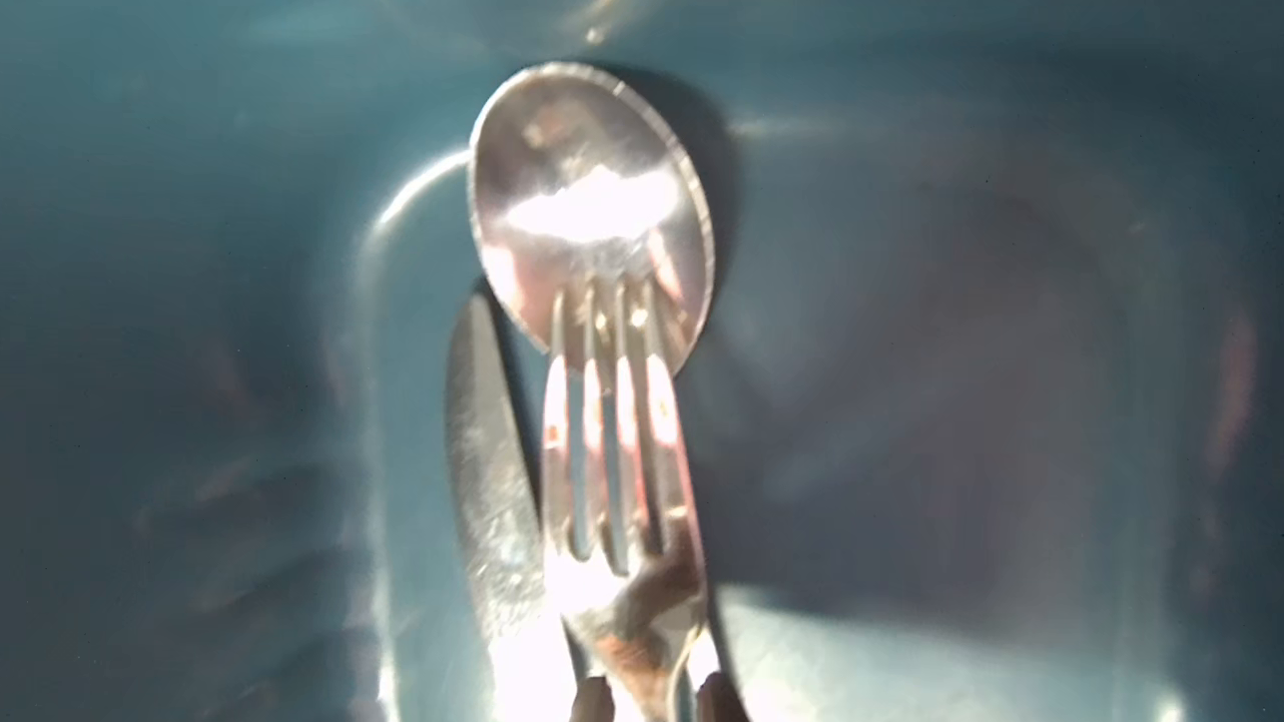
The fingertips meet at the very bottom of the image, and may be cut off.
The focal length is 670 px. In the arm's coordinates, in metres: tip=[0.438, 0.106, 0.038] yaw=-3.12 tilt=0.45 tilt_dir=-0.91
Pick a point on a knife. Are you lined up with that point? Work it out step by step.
Knife: at (488, 497)
Spot straight below the gripper: (671, 663)
Gap right in the picture ≈ -0.035 m
Gap up in the picture ≈ 0.021 m
Picture right, in the arm's axes = (cos(yaw), sin(yaw)) = (cos(-3.12), sin(-3.12)) = (-1.000, -0.022)
Picture up, in the arm's axes = (-sin(yaw), cos(yaw)) = (0.022, -1.000)
Move = gap right × picture right + gap up × picture up = -0.035 × (-1.000, -0.022) + 0.021 × (0.022, -1.000) = (0.035, -0.020) m
Target = tip + move = (0.438, 0.106) + (0.035, -0.020) = (0.473, 0.086) m
Distance to move = √(0.035² + (-0.020)²) = 0.040 m
Lined up (within 0.02 m)? 0.040 ≥ 0.02, so no
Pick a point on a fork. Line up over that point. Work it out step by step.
Fork: at (618, 497)
Spot straight below the gripper: (671, 663)
Gap right in the picture ≈ -0.009 m
Gap up in the picture ≈ 0.024 m
Picture right, in the arm's axes = (cos(yaw), sin(yaw)) = (cos(-3.12), sin(-3.12)) = (-1.000, -0.022)
Picture up, in the arm's axes = (-sin(yaw), cos(yaw)) = (0.022, -1.000)
Move = gap right × picture right + gap up × picture up = -0.009 × (-1.000, -0.022) + 0.024 × (0.022, -1.000) = (0.010, -0.024) m
Target = tip + move = (0.438, 0.106) + (0.010, -0.024) = (0.448, 0.082) m
Distance to move = √(0.010² + (-0.024)²) = 0.026 m
Lined up already (within 0.02 m)? 0.026 ≥ 0.02, so no
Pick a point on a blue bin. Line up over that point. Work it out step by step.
Blue bin: at (17, 291)
Spot straight below the gripper: (671, 663)
Gap right in the picture ≈ -0.061 m
Gap up in the picture ≈ 0.057 m
Picture right, in the arm's axes = (cos(yaw), sin(yaw)) = (cos(-3.12), sin(-3.12)) = (-1.000, -0.022)
Picture up, in the arm's axes = (-sin(yaw), cos(yaw)) = (0.022, -1.000)
Move = gap right × picture right + gap up × picture up = -0.061 × (-1.000, -0.022) + 0.057 × (0.022, -1.000) = (0.062, -0.056) m
Target = tip + move = (0.438, 0.106) + (0.062, -0.056) = (0.500, 0.050) m
Distance to move = √(0.062² + (-0.056)²) = 0.084 m
Lined up already (within 0.02 m)? 0.084 ≥ 0.02, so no
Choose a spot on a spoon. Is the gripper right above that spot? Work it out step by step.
Spoon: at (588, 208)
Spot straight below the gripper: (671, 663)
Gap right in the picture ≈ -0.012 m
Gap up in the picture ≈ 0.067 m
Picture right, in the arm's axes = (cos(yaw), sin(yaw)) = (cos(-3.12), sin(-3.12)) = (-1.000, -0.022)
Picture up, in the arm's axes = (-sin(yaw), cos(yaw)) = (0.022, -1.000)
Move = gap right × picture right + gap up × picture up = -0.012 × (-1.000, -0.022) + 0.067 × (0.022, -1.000) = (0.013, -0.067) m
Target = tip + move = (0.438, 0.106) + (0.013, -0.067) = (0.451, 0.039) m
Distance to move = √(0.013² + (-0.067)²) = 0.068 m
Lined up (within 0.02 m)? 0.068 ≥ 0.02, so no
